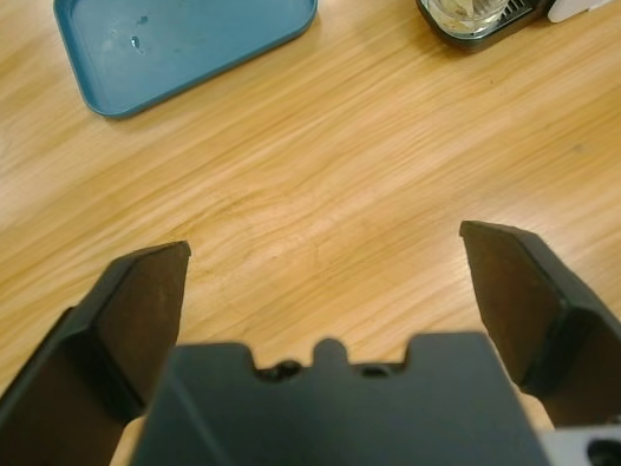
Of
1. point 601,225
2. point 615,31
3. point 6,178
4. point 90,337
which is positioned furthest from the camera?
point 6,178

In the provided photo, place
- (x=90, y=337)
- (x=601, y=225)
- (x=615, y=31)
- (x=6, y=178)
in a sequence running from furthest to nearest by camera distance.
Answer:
(x=6, y=178)
(x=615, y=31)
(x=601, y=225)
(x=90, y=337)

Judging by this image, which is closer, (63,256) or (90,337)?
(90,337)

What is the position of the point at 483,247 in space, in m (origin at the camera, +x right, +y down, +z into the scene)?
(0.052, 0.004, 0.103)

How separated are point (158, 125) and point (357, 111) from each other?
0.187 m

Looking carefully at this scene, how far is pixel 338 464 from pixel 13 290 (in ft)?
1.364

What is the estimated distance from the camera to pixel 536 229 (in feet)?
0.943

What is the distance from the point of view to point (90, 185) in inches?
13.67

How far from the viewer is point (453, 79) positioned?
12.61 inches

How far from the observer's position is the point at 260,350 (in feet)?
0.981

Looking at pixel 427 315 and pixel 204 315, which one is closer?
pixel 427 315

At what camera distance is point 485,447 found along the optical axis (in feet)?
0.128

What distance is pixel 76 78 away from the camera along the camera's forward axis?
356mm

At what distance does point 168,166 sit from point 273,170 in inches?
3.93

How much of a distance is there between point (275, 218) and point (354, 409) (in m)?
0.280

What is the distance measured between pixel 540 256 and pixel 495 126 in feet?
0.880

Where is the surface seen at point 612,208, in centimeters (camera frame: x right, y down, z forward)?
(25.1, -2.1, 28.2)

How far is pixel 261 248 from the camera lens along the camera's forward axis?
12.42 inches

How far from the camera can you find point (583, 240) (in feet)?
0.920

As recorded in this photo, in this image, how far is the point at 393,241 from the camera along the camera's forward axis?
30.1 centimetres

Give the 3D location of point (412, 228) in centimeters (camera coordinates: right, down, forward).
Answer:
(8.8, -0.4, 30.1)

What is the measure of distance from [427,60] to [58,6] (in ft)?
1.209

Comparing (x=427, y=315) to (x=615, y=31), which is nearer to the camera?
(x=427, y=315)
